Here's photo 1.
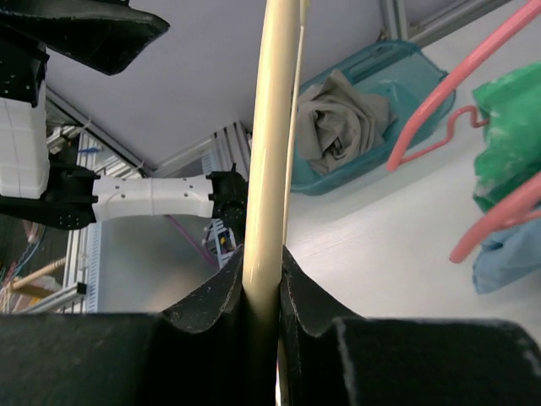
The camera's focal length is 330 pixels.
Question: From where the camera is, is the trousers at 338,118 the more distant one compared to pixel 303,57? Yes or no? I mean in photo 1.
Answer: No

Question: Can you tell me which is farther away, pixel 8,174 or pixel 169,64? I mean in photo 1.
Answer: Pixel 169,64

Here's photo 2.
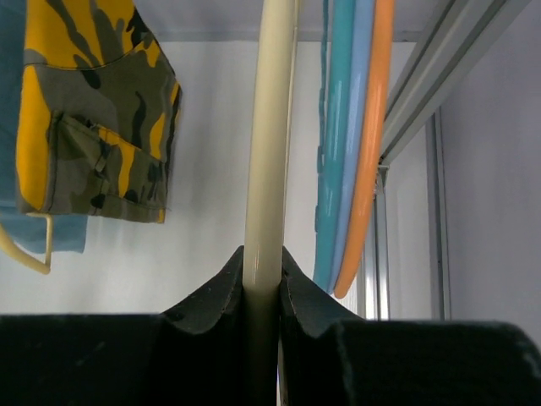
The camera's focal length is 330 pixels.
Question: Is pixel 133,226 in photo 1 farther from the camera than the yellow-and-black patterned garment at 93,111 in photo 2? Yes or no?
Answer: Yes

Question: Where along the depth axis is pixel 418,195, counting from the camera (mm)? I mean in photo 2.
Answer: 583 millimetres

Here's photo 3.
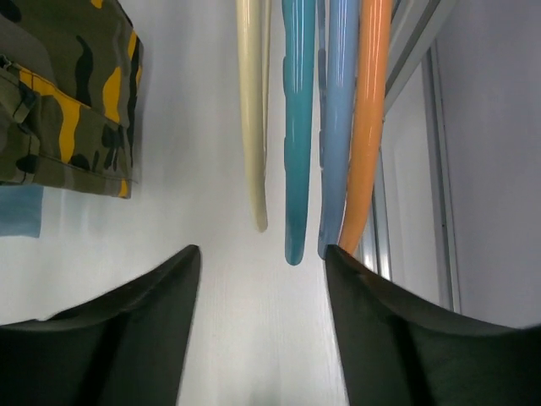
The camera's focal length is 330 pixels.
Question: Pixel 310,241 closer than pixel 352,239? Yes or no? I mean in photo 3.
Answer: No

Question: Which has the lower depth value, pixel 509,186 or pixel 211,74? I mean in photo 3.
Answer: Pixel 509,186

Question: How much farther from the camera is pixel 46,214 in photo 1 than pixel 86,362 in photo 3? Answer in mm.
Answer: 435 millimetres

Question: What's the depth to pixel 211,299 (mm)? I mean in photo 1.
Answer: 85 millimetres

